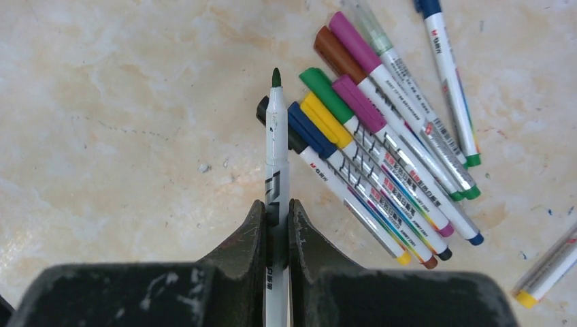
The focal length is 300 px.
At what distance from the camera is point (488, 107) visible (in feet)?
0.64

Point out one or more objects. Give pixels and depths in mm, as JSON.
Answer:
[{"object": "yellow-ended pen", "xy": [551, 272], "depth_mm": 192}, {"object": "uncapped pen", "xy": [276, 150], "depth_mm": 136}]

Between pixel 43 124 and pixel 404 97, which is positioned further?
pixel 43 124

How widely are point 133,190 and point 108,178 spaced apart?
1.9 centimetres

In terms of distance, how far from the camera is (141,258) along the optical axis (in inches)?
7.91

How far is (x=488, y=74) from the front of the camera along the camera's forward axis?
19.3cm

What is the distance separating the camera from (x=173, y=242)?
0.20m

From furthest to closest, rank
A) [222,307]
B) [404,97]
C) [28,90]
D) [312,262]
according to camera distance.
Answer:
[28,90]
[404,97]
[312,262]
[222,307]

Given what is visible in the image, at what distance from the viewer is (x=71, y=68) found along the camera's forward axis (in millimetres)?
196

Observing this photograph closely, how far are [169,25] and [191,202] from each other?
119mm

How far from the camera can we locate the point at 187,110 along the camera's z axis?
196 millimetres

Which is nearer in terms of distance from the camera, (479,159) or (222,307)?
(222,307)

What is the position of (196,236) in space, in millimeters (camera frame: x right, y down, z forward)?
(-63, 48, 200)

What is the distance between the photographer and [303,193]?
0.20m

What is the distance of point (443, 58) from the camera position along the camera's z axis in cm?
18.4

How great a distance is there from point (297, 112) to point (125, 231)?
14.3 cm

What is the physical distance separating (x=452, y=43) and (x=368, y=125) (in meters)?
0.08

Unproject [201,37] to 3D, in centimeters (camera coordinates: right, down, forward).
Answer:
(-5.8, -8.5, 19.4)
